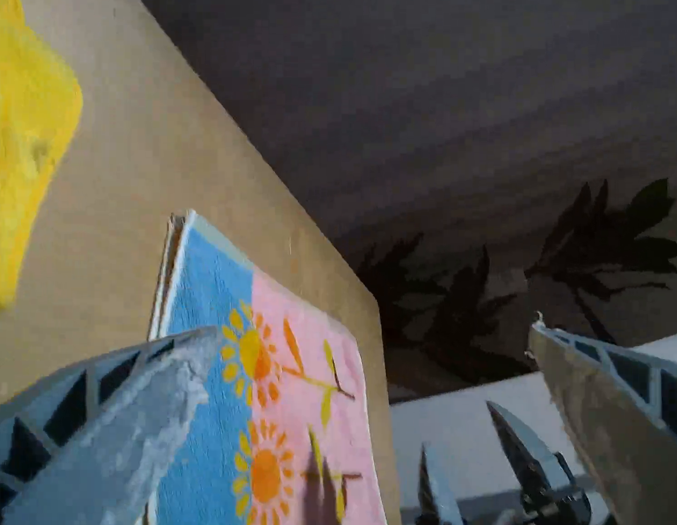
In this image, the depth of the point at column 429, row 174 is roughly 1.275 m.
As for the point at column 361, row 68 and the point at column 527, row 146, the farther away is the point at column 527, row 146.
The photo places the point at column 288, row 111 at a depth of 1.089 m.
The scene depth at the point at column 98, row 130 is 0.304 m.
